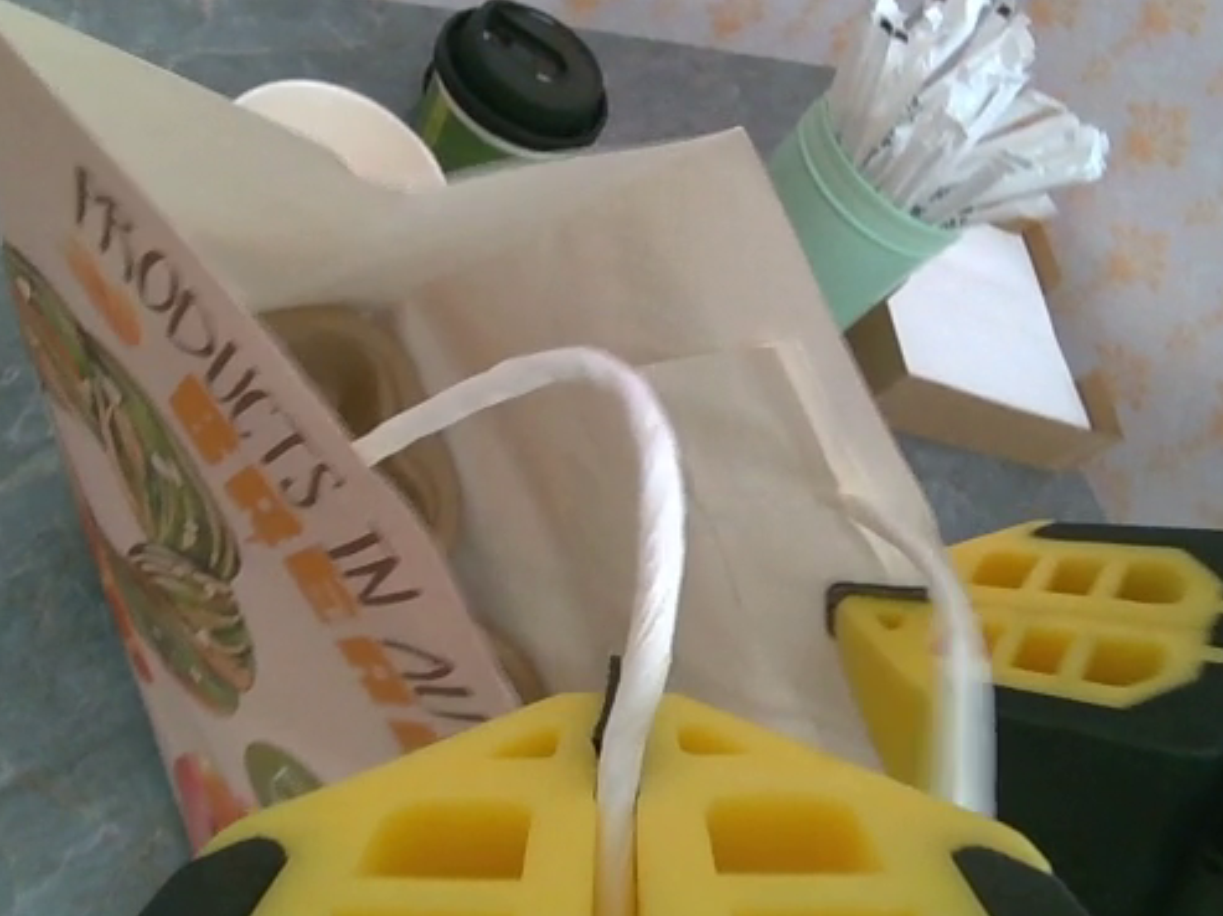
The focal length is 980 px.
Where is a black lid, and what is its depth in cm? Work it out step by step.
Pixel: (512, 65)
Edges: (440, 35), (607, 118)
Span in pixels = sqrt((607 - 440)**2 + (118 - 35)**2) = 186 px
Physical span ~ 8.7 cm
Distance from the camera = focal length * physical span / span in pixels = 980 * 8.7 / 186 = 45.8 cm
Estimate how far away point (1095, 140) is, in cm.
48.9
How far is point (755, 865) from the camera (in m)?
0.073
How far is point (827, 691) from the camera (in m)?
0.195
